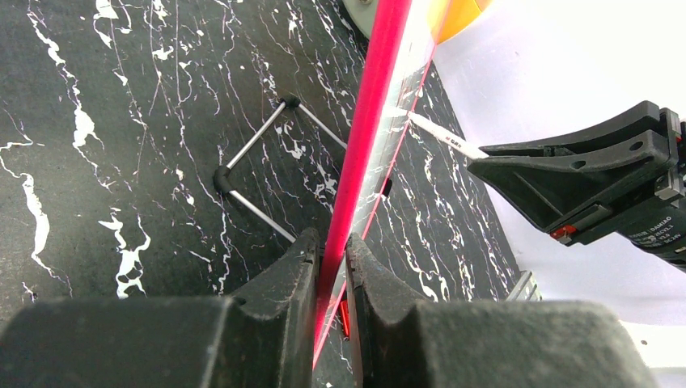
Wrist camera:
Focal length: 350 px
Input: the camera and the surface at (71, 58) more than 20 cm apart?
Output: Yes.
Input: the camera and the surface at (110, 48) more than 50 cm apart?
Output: No.
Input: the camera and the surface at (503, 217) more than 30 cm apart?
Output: Yes.
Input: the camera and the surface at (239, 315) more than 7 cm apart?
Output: No.
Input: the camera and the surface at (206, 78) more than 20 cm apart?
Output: Yes.
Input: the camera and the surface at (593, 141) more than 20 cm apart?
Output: Yes.
